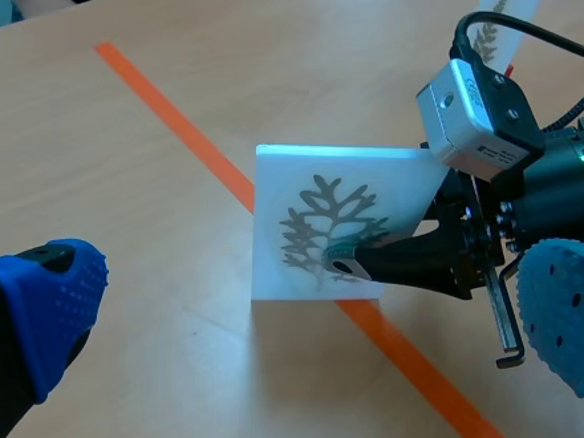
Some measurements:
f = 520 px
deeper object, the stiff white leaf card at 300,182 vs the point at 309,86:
the point at 309,86
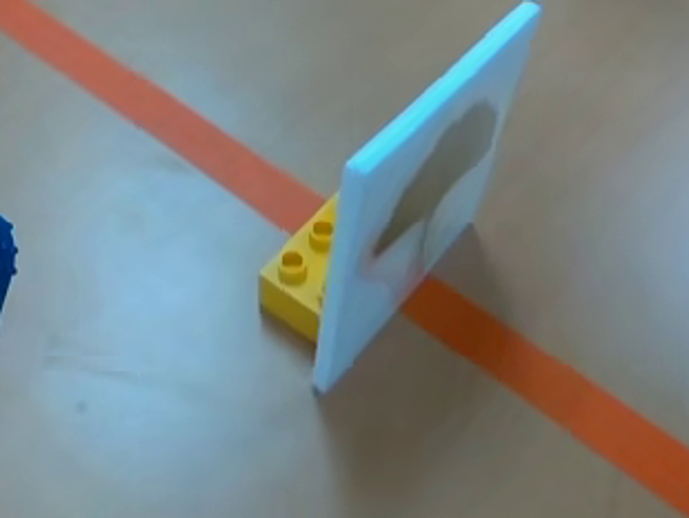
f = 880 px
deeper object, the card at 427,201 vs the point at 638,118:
the point at 638,118
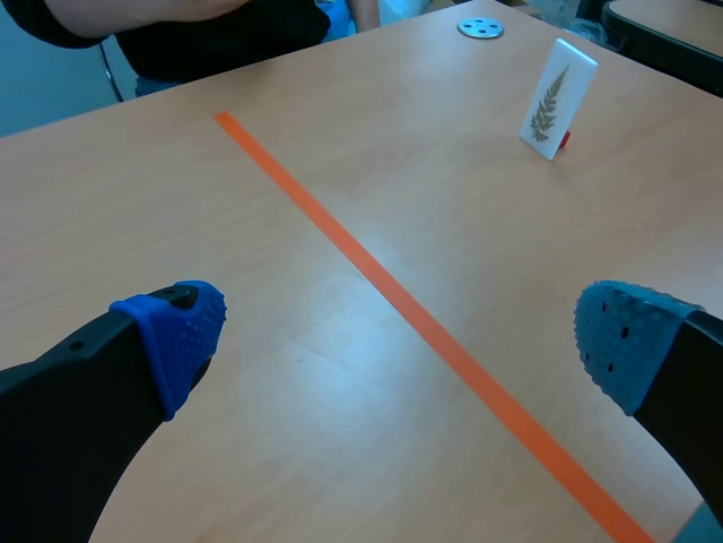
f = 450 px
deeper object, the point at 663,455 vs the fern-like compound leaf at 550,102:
the fern-like compound leaf at 550,102
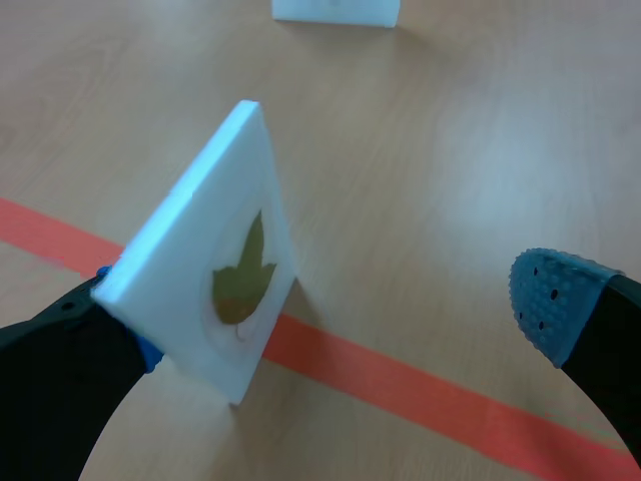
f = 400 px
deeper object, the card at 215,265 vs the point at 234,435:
the point at 234,435
